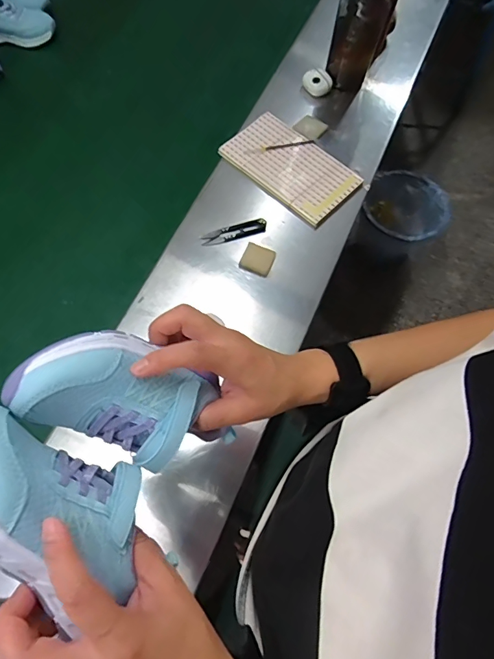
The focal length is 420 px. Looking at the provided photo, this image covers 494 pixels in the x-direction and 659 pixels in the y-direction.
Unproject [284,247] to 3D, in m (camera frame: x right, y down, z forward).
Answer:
(0.057, -0.125, 0.637)

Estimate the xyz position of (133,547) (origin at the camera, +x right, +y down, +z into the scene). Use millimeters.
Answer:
(-74, 141, 275)

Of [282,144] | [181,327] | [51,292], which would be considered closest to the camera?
[181,327]

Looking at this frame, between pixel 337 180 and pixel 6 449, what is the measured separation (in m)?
0.603

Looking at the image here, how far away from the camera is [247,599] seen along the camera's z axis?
1.294ft

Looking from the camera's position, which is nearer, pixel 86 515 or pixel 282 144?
pixel 86 515

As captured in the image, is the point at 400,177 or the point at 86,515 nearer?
the point at 86,515

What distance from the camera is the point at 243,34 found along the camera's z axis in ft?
2.504

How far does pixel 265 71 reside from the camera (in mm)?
789

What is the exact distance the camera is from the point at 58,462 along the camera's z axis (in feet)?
0.884

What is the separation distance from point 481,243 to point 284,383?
1524 mm

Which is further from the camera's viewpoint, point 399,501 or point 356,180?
point 356,180

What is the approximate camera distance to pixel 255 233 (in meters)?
0.652

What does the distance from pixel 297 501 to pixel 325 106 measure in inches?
27.42

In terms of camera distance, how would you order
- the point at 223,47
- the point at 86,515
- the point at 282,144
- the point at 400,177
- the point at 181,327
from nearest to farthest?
the point at 86,515 < the point at 181,327 < the point at 282,144 < the point at 223,47 < the point at 400,177

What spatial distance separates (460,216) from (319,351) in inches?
58.51

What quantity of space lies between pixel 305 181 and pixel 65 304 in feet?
1.375

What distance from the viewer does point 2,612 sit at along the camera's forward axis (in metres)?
0.231

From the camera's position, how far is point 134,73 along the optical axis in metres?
0.784

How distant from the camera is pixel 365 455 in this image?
298mm

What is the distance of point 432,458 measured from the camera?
264 mm

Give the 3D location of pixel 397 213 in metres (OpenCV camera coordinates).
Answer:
(0.490, -0.383, 1.394)

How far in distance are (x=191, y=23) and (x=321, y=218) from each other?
1.565 feet
